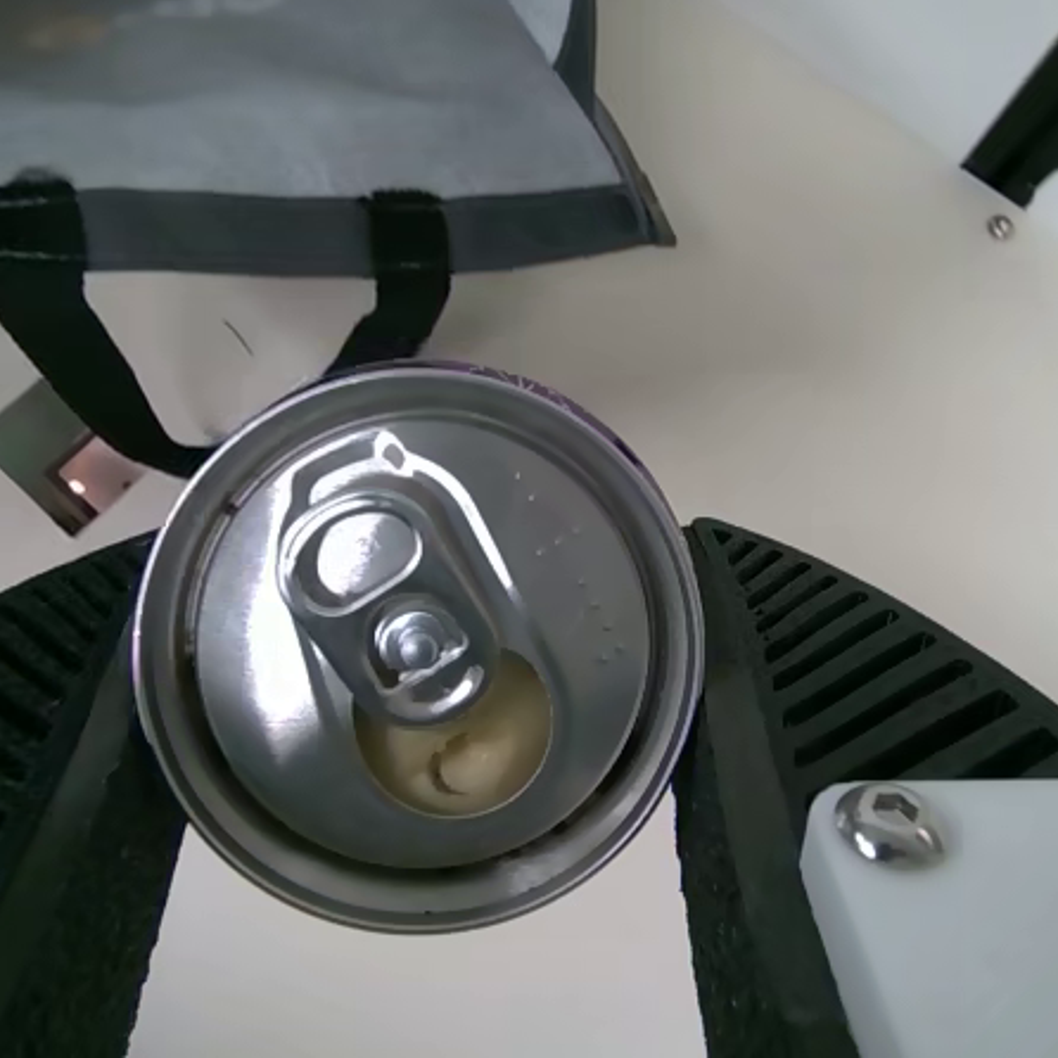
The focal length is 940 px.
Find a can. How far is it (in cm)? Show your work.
Location: (421, 617)
Endpoints: (134, 648), (700, 648)
Size in the image = 700 - 134 = 566 px
True size ≈ 5.5 cm
Distance from the camera = focal length · true size / size in the image = 940 · 5.5 / 566 = 9.1 cm
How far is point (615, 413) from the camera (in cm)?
43.3
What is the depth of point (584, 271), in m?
0.456
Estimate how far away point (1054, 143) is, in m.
0.441
